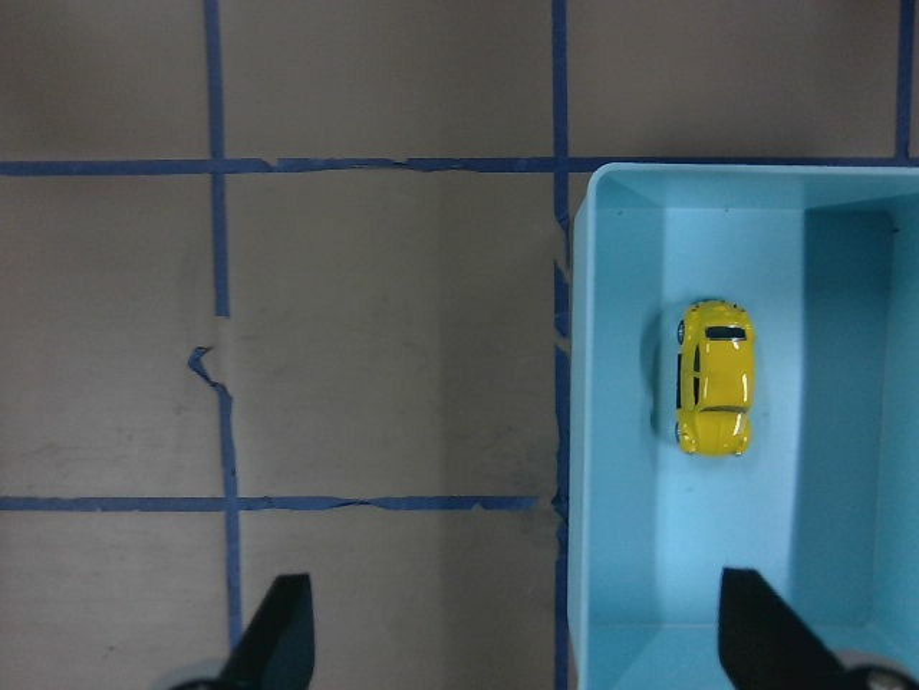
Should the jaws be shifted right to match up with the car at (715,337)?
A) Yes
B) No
A
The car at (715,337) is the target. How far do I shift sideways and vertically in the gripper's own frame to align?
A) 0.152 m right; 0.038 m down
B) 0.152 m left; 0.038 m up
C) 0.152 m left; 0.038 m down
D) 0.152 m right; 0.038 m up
D
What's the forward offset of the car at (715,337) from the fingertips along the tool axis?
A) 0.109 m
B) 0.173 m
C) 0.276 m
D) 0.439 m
C
